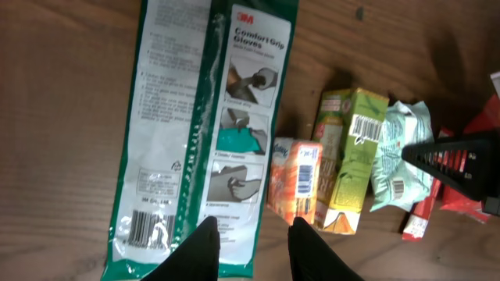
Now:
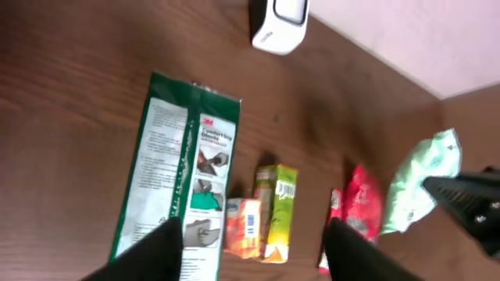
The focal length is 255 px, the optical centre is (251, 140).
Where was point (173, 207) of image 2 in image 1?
[190, 148]
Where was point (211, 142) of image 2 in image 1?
[249, 51]
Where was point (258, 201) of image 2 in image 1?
[319, 146]
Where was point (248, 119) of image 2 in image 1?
[313, 14]
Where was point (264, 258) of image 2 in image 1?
[323, 227]
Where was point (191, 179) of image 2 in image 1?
[218, 109]
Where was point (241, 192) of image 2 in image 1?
[297, 128]
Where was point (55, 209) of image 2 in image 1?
[36, 145]
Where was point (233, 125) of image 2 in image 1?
[288, 24]
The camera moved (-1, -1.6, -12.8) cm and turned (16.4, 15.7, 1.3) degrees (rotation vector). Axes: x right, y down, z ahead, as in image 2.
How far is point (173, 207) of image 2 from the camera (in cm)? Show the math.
In image 1: (190, 148)
Lens distortion: small
With the camera's turn undone = (190, 148) rotated by (-16.4, -15.7, -1.3) degrees = (103, 232)
Disparity in x = 103 - 173 = -70 px
Pixels from centre = 103 - 251 = -148 px
Depth = (focal length · move right - pixels from centre · move ahead) / disparity = (255 · (-1) - (-148) · (-12.8)) / (-70) = (-255 - 1894.4) / (-70) = -2149.4 / (-70) = 30.7 cm
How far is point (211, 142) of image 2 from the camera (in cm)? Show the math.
In image 1: (249, 51)
Lens distortion: small
With the camera's turn undone = (249, 51) rotated by (-16.4, -15.7, -1.3) degrees = (178, 127)
Disparity in x = 178 - 211 = -33 px
Pixels from centre = 178 - 251 = -73 px
Depth = (focal length · move right - pixels from centre · move ahead) / disparity = (255 · (-1) - (-73) · (-12.8)) / (-33) = (-255 - 934.4) / (-33) = -1189.4 / (-33) = 36.0 cm
